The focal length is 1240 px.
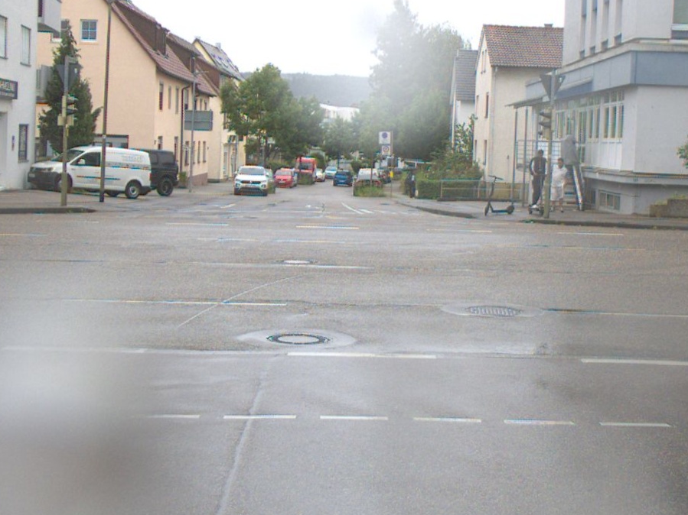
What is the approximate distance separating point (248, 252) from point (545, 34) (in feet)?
191

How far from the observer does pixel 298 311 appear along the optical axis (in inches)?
611

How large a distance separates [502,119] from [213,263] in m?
55.4

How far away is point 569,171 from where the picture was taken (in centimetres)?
3966

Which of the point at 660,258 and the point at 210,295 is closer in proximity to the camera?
the point at 210,295

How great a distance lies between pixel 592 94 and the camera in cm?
4507

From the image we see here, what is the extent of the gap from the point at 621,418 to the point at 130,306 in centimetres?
784

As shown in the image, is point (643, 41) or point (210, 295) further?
point (643, 41)

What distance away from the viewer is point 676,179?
37.4 m

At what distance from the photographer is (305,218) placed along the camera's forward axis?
32.1 meters

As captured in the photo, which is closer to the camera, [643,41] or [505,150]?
[643,41]

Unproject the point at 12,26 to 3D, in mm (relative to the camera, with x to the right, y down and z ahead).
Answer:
(-11608, -7724, 43143)

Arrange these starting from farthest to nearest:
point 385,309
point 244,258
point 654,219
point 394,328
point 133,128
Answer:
1. point 133,128
2. point 654,219
3. point 244,258
4. point 385,309
5. point 394,328

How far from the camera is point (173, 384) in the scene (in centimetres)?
1077

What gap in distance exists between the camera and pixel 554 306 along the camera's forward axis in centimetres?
1625

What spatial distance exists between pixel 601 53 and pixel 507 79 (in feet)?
102

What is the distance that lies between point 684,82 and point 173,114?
4112cm

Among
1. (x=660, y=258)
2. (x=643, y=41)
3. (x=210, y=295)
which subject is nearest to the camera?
(x=210, y=295)

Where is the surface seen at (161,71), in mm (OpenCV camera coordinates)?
(-9851, -9594, 66627)

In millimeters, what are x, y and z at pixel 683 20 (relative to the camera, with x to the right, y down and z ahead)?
(10369, -6913, 37461)

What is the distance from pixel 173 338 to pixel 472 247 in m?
11.4

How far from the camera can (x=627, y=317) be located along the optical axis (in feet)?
51.6

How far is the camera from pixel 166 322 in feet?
47.7
